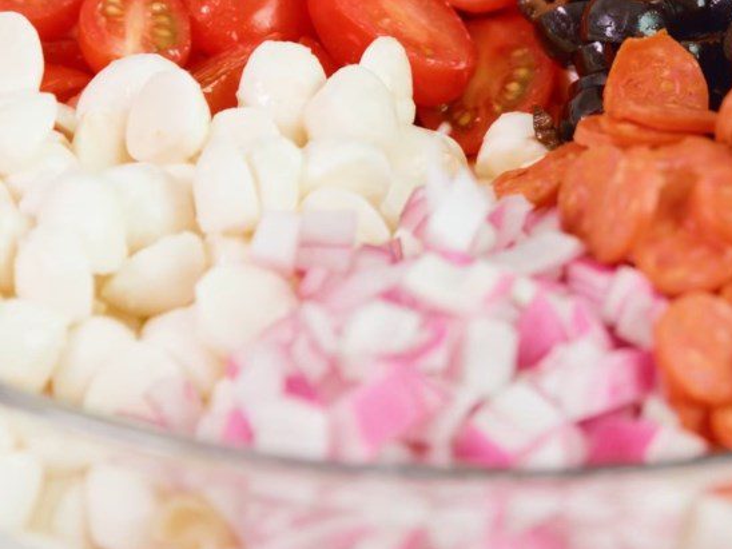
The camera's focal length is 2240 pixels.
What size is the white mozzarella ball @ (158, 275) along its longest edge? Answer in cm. I'd say 1.8 centimetres.
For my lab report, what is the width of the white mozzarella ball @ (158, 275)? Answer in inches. Roughly 0.4 inches.
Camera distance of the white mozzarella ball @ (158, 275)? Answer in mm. The depth is 363 millimetres.
